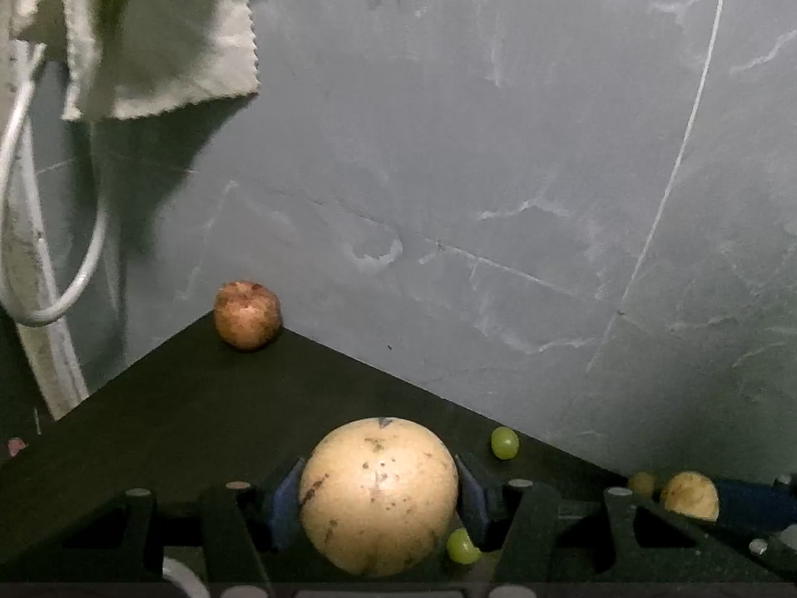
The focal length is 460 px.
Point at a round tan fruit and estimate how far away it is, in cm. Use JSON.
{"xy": [245, 308], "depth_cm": 39.4}
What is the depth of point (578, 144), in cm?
26.2
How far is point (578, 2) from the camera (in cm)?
20.8
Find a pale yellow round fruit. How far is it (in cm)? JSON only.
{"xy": [379, 484], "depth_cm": 12.4}
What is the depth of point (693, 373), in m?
0.30
